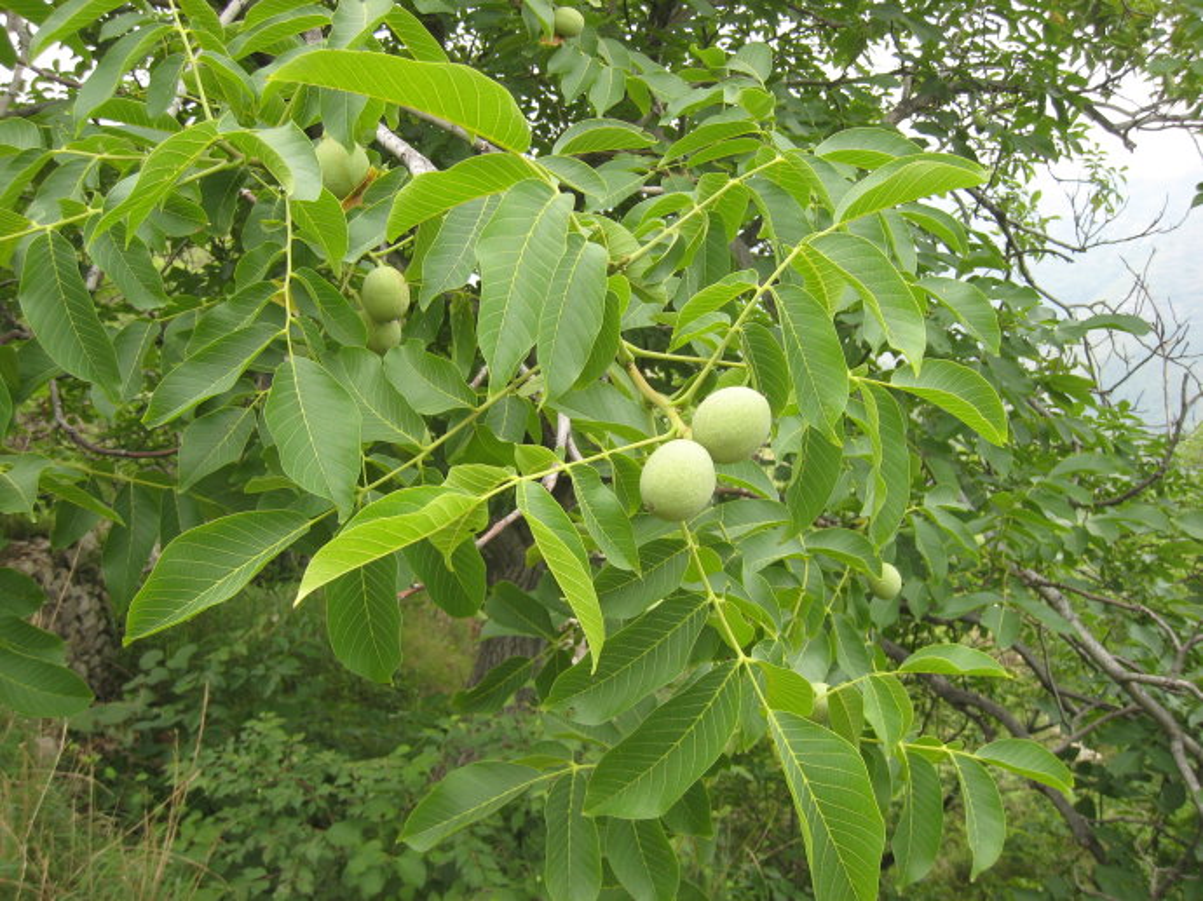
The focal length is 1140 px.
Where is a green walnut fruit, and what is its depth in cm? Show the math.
Pixel: (733, 424)
Edge pixels: (703, 447), (764, 399)
Apparent size = √((764 − 703)² + (447 − 399)²) = 78 px
Physical size ≈ 4.6 cm
Distance from the camera = focal length × physical size ÷ apparent size = 1140 × 4.6 ÷ 78 = 67.2 cm
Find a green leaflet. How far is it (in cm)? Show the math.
Pixel: (417, 89)
Edge pixels: (290, 60), (525, 119)
Apparent size = √((525 − 290)² + (119 − 60)²) = 242 px
Physical size ≈ 11.5 cm
Distance from the camera = focal length × physical size ÷ apparent size = 1140 × 11.5 ÷ 242 = 54.2 cm
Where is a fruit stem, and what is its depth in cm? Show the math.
Pixel: (658, 399)
Edge pixels: (626, 365), (687, 436)
Apparent size = √((687 − 626)² + (436 − 365)²) = 94 px
Physical size ≈ 6.2 cm
Distance from the camera = focal length × physical size ÷ apparent size = 1140 × 6.2 ÷ 94 = 75.2 cm
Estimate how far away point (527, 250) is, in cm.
59.5
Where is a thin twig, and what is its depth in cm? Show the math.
Pixel: (91, 445)
Edge pixels: (51, 405), (171, 455)
Apparent size = √((171 − 51)² + (455 − 405)²) = 130 px
Physical size ≈ 12.3 cm
Distance from the camera = focal length × physical size ÷ apparent size = 1140 × 12.3 ÷ 130 = 107.9 cm
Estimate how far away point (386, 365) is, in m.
0.781
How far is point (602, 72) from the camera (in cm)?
125.8
